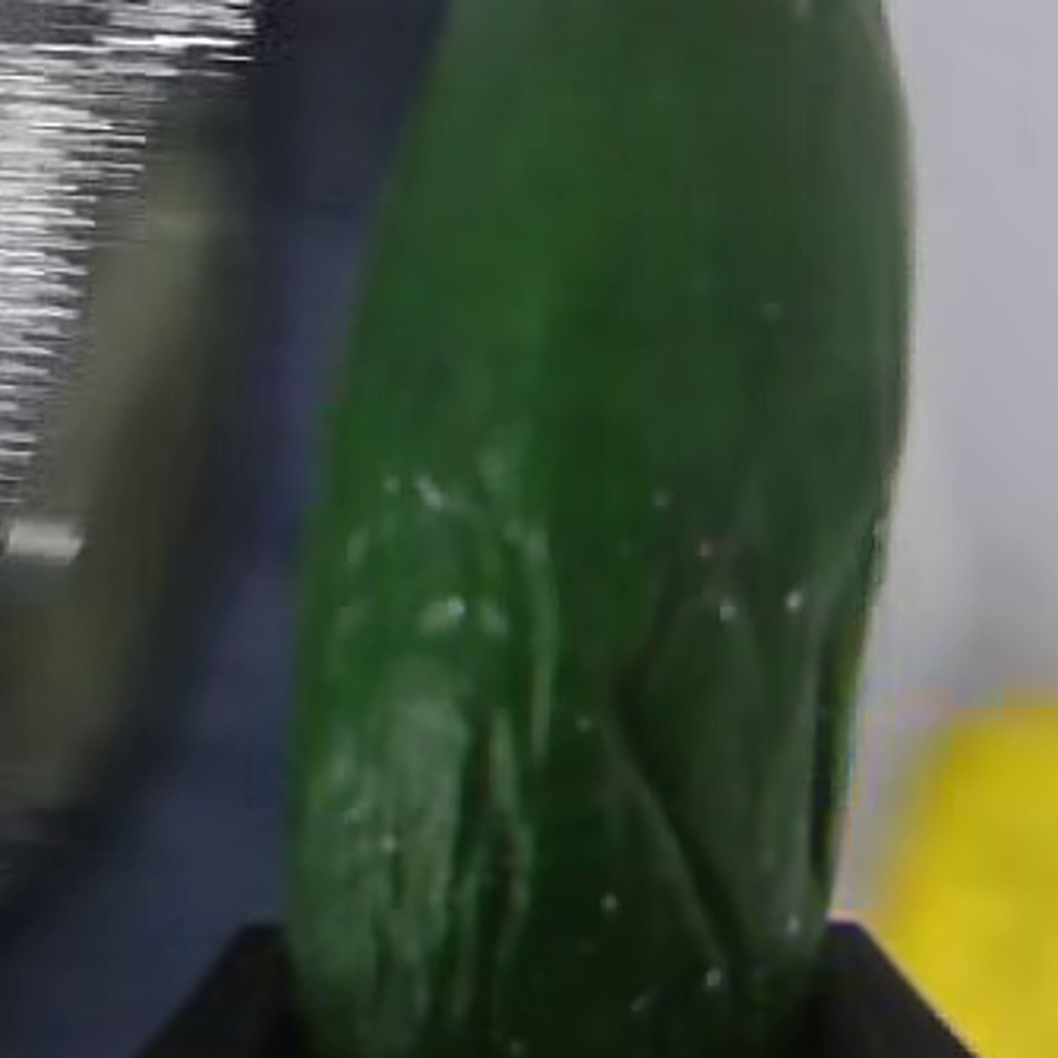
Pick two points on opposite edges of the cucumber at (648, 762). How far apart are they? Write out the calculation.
True span: about 3.5 cm
Edges: (297, 730), (841, 781)
Span in the image = sqrt((841 - 297)^2 + (781 - 730)^2) = 546 px
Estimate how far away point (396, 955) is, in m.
0.09
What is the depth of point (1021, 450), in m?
0.27
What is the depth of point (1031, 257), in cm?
27.2
